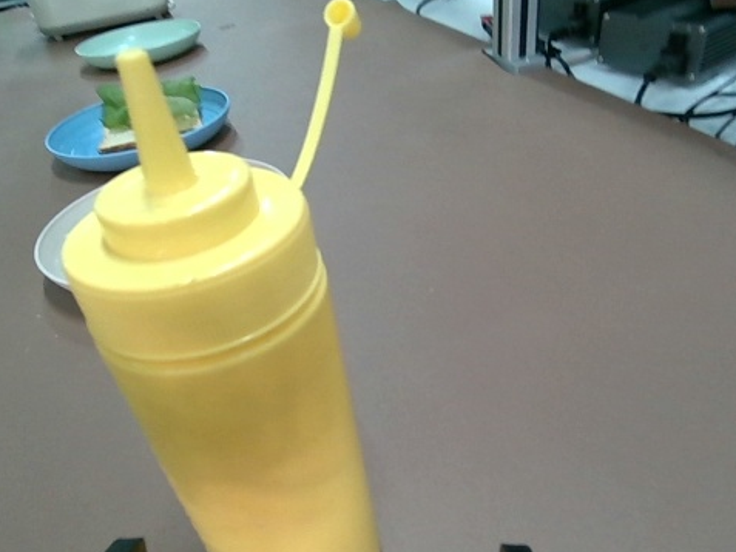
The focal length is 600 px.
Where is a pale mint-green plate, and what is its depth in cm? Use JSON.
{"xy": [167, 37], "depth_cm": 95.6}
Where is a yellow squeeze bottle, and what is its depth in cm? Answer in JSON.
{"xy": [195, 264], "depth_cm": 12.9}
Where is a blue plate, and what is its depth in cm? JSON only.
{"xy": [74, 138], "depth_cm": 65.2}
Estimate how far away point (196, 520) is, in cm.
18.7
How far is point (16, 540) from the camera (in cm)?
27.6
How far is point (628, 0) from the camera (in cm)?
70.7
